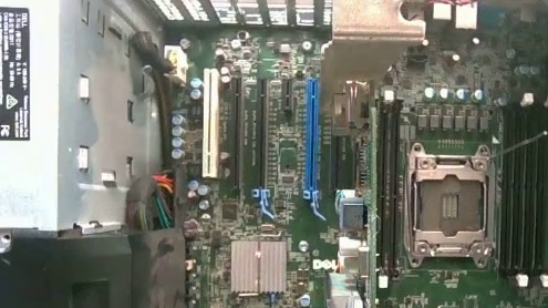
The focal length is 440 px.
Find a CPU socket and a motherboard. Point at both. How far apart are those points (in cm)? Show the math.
CPU socket: at (450, 191), depth ≈ 36.2 cm
Motherboard: at (454, 152), depth ≈ 36.3 cm
Offset across the image ≈ 3.3 cm
Depth offset = 36.3 - 36.2 = 0.1 cm
Total distance = √(offset across the image² + depth offset²) = √(3.3² + 0.1²) = 3.3 cm
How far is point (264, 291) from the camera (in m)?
0.36
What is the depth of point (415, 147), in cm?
36.1
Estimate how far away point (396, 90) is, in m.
0.36
